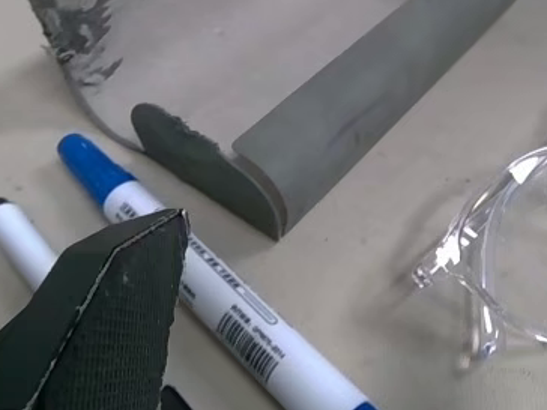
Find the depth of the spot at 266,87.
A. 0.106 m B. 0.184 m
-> B. 0.184 m
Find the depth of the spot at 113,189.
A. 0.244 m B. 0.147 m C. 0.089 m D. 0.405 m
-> B. 0.147 m
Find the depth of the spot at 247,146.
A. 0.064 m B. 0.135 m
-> B. 0.135 m
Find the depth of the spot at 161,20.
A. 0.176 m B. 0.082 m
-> A. 0.176 m
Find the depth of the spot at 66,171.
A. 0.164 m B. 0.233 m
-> A. 0.164 m
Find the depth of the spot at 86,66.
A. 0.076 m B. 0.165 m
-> B. 0.165 m
